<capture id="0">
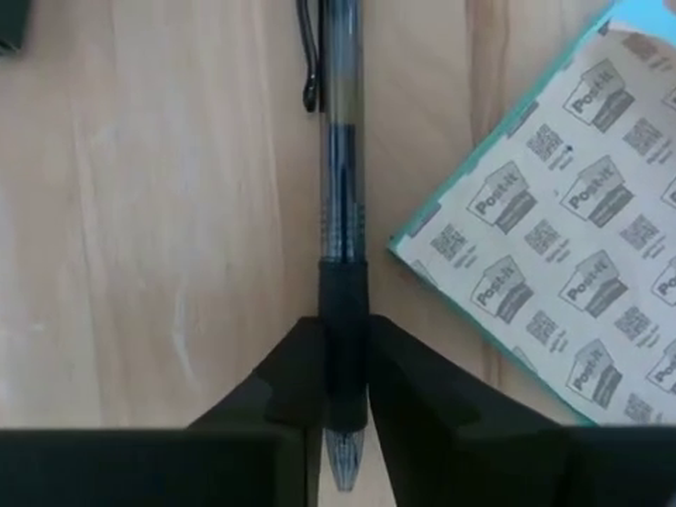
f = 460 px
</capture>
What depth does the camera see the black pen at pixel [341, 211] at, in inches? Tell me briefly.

About 3.9 inches.

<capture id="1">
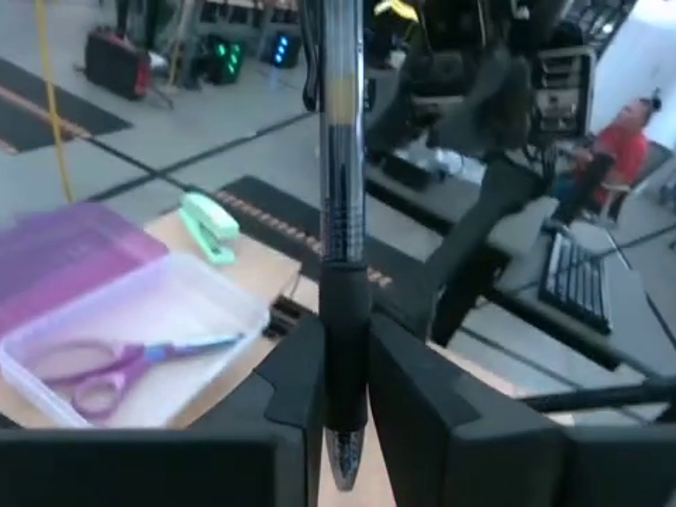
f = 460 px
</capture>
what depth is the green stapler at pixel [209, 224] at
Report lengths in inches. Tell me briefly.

22.4 inches from the camera.

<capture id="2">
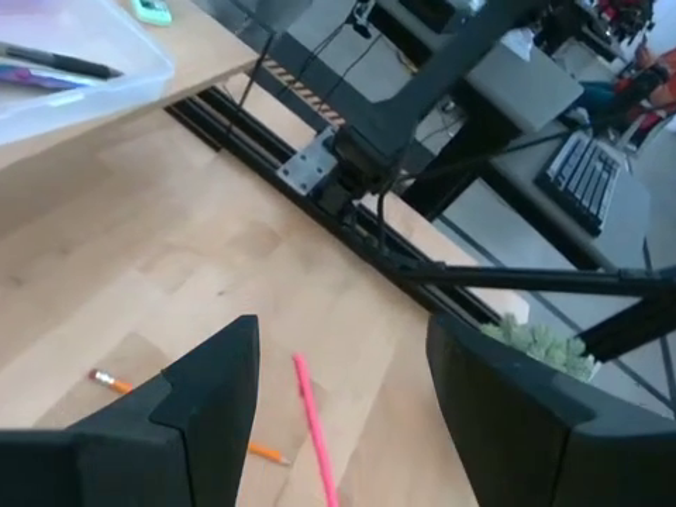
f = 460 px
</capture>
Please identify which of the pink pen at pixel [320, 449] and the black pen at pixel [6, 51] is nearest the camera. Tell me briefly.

The black pen, I think.

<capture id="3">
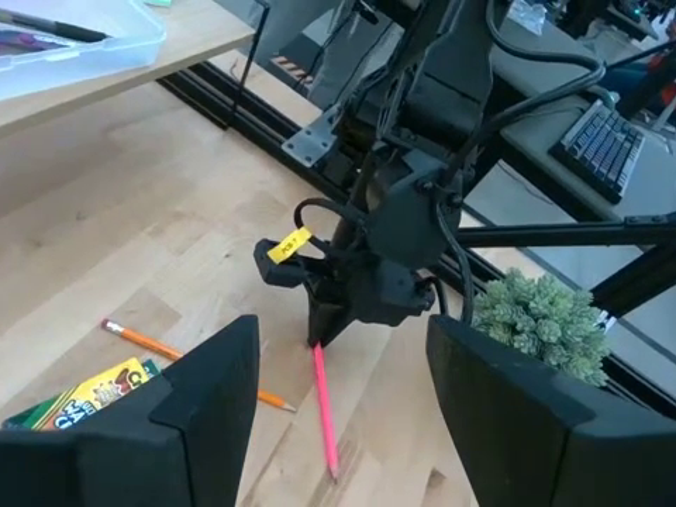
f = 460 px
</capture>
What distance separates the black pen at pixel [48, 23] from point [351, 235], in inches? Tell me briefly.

Best guess: 11.5 inches.

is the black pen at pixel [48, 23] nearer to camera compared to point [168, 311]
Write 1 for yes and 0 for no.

1

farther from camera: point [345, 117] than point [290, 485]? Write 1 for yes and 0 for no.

1

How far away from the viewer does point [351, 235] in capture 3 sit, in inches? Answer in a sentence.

Its depth is about 15.9 inches.

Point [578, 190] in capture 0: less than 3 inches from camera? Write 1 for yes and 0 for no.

0

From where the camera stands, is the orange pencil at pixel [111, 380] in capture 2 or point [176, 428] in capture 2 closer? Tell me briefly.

Closer: point [176, 428] in capture 2

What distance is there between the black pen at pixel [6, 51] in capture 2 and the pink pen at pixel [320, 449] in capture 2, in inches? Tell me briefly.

Roughly 15.9 inches.

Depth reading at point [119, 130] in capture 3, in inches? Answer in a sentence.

It's roughly 21.1 inches from the lens.

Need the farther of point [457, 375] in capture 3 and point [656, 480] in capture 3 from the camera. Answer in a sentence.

Point [457, 375] in capture 3 lies farther out.

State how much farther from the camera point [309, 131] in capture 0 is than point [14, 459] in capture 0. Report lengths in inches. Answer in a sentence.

Point [309, 131] in capture 0 is farther by 2.8 inches.

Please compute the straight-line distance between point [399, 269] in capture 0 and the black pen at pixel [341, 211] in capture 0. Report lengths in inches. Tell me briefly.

Just about 0.8 inches.

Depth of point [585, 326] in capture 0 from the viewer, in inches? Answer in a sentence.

The depth is 4.0 inches.

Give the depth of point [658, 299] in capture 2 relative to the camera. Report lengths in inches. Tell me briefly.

Roughly 20.0 inches.

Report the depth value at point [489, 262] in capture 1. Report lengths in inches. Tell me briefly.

Roughly 40.7 inches.

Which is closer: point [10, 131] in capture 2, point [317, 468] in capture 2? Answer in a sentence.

Point [10, 131] in capture 2 is nearer the lens.

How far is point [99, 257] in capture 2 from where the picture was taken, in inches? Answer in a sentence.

That's 16.6 inches.

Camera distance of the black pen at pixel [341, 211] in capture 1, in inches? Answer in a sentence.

It's 3.9 inches away.

